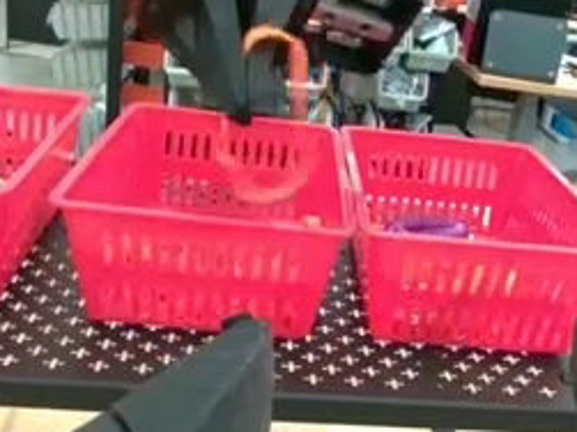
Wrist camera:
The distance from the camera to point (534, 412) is 0.284 m.
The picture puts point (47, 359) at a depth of 0.283 m.
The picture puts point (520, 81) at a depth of 2.249 m.
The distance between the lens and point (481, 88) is 2.315 m.
